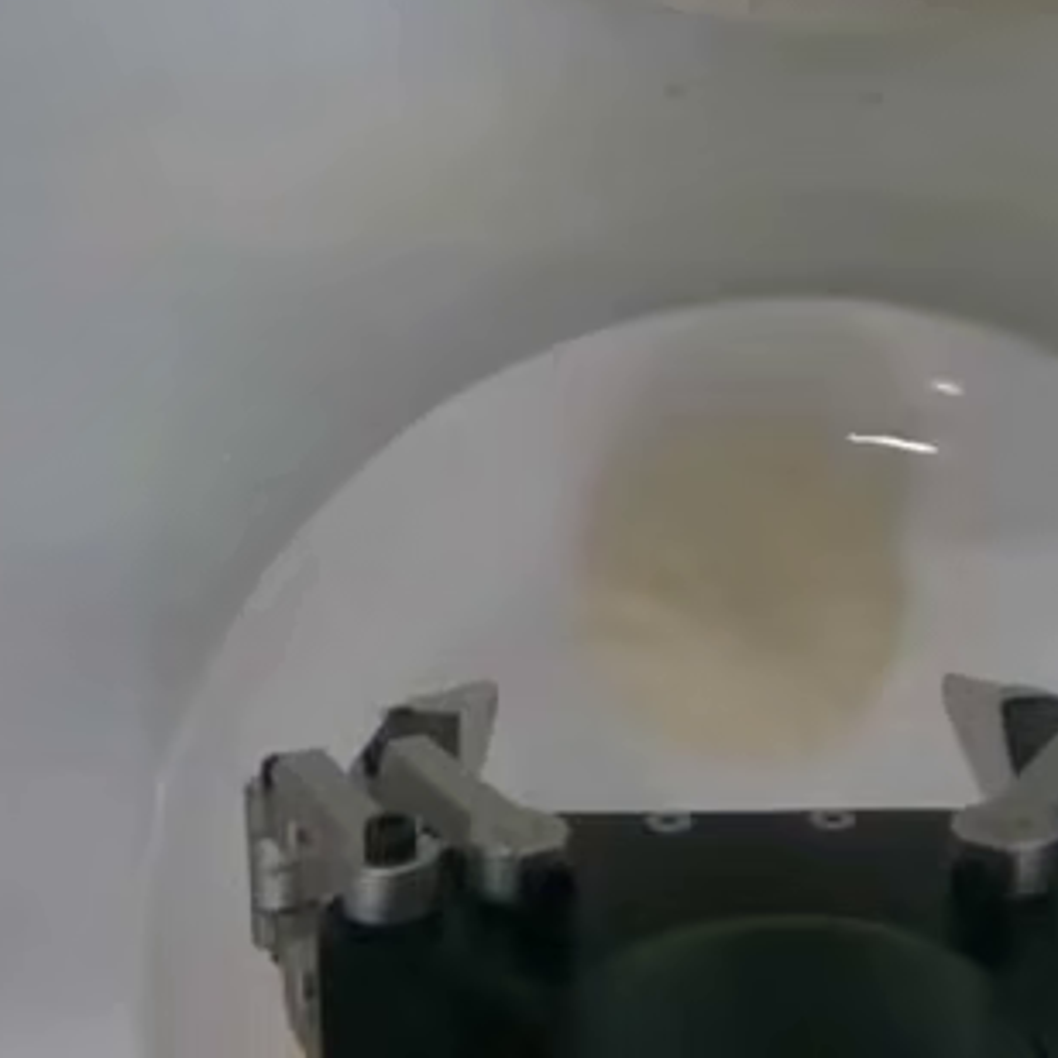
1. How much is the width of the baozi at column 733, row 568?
0.081 meters
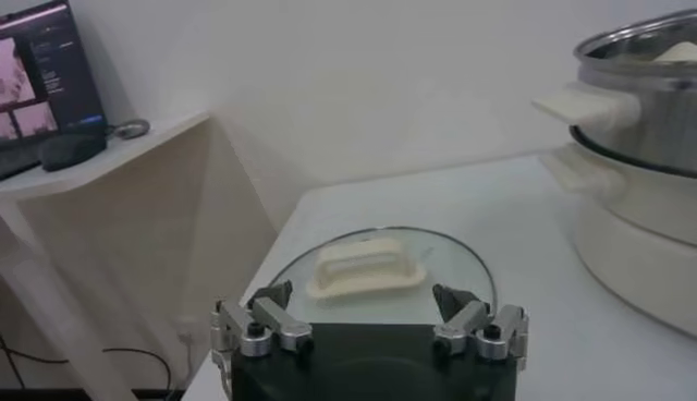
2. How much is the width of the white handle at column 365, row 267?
0.055 meters
